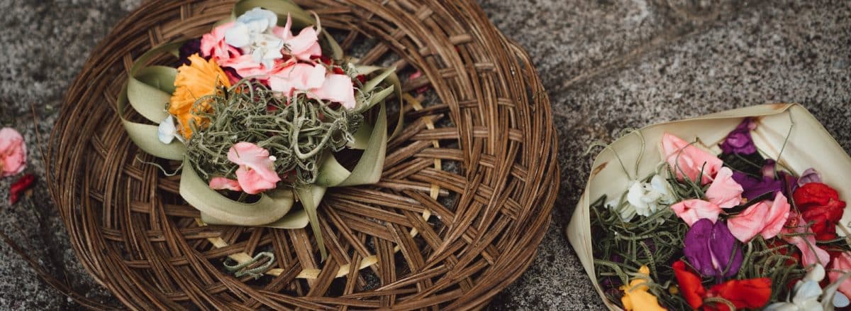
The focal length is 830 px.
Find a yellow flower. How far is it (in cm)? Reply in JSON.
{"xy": [194, 90], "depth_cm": 37.5}
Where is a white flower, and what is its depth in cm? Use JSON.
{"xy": [645, 197], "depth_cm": 38.7}
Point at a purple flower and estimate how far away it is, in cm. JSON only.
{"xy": [766, 182], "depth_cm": 39.6}
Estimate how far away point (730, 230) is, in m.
0.383
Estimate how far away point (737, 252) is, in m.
0.375
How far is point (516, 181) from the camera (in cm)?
39.0
